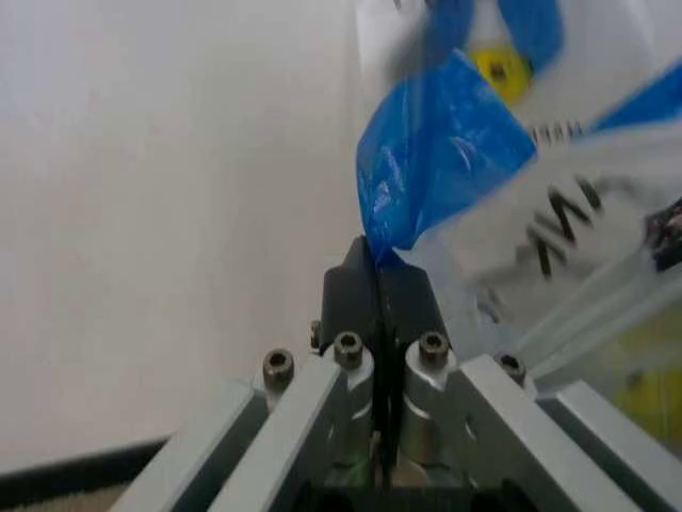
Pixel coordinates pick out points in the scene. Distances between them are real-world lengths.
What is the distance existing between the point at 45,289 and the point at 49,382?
4.51 inches

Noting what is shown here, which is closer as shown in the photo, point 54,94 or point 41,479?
point 54,94

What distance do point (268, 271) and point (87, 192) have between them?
0.229 metres

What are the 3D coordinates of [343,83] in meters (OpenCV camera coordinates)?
(0.005, -0.153, 0.406)

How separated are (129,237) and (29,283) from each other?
0.474ft

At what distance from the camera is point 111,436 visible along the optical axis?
1.729ft

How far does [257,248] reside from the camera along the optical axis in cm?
45.6

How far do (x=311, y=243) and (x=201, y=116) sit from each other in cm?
17.5

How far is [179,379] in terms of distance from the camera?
19.87 inches

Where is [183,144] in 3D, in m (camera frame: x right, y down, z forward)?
(-0.185, -0.101, 0.412)

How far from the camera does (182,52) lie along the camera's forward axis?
1.259 ft

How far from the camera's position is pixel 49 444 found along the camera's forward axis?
524 mm

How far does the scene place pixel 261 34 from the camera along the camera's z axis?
385 mm

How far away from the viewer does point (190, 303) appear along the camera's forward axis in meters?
0.471

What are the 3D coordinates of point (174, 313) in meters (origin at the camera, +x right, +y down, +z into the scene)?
(-0.226, 0.057, 0.474)

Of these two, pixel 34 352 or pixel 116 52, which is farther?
pixel 34 352

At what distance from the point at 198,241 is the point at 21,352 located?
284mm

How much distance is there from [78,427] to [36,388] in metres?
0.069

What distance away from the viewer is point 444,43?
1.242ft

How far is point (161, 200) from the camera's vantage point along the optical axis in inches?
16.84

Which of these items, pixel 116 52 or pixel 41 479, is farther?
pixel 41 479
